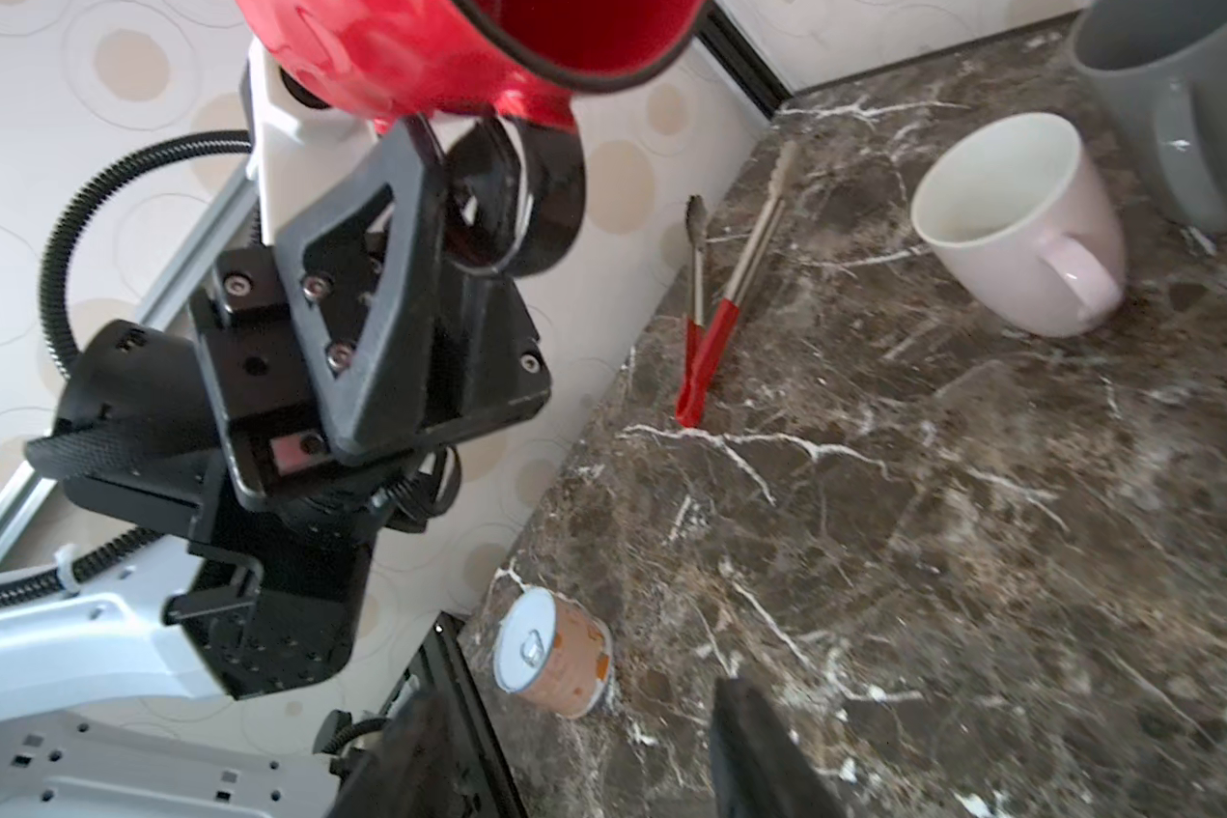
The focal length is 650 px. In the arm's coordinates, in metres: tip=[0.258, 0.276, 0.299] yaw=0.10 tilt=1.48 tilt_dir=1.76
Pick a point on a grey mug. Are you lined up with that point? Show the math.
Grey mug: at (1204, 63)
Spot straight below the gripper: below the picture
Gap right in the picture ≈ 0.211 m
Gap up in the picture ≈ 0.240 m
Picture right, in the arm's axes = (cos(yaw), sin(yaw)) = (cos(0.10), sin(0.10)) = (0.995, 0.100)
Picture up, in the arm's axes = (-sin(yaw), cos(yaw)) = (-0.100, 0.995)
Move = gap right × picture right + gap up × picture up = 0.211 × (0.995, 0.100) + 0.240 × (-0.100, 0.995) = (0.186, 0.260) m
Goal = tip + move = (0.258, 0.276) + (0.186, 0.260) = (0.444, 0.536) m
Distance to move = √(0.186² + 0.260²) = 0.320 m
Lined up (within 0.02 m)? 0.320 ≥ 0.02, so no
